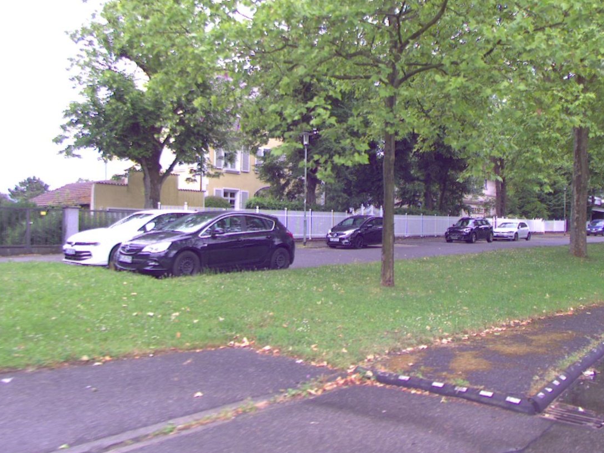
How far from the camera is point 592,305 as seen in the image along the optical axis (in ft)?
33.0

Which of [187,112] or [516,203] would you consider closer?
[187,112]

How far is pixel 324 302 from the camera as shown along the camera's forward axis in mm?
9060

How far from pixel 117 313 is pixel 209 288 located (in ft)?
6.92

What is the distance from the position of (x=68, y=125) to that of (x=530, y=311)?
754 inches

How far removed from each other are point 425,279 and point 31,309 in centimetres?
780

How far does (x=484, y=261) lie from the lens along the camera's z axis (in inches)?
634

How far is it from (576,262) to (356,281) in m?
9.81

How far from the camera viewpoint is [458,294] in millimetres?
10038

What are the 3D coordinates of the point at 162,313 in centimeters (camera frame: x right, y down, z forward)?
(-198, 119, 786)

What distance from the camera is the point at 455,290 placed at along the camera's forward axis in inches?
422

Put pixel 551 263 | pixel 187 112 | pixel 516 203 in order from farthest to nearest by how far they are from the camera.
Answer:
pixel 516 203 → pixel 187 112 → pixel 551 263

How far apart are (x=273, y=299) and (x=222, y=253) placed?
3277mm

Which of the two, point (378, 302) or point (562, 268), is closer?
point (378, 302)

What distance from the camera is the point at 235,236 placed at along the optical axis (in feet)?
40.4

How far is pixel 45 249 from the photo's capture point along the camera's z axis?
19.6 metres

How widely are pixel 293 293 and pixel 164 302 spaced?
2236mm

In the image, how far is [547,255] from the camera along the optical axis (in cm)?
1848

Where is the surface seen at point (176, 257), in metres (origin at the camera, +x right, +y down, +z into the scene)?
(-2.55, 0.62, 11.26)

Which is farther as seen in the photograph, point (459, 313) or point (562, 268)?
point (562, 268)

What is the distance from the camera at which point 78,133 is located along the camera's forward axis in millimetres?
23571

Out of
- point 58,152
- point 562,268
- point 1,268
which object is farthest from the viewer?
point 58,152

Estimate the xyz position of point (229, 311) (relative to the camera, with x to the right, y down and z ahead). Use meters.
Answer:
(-1.08, 1.22, 8.22)
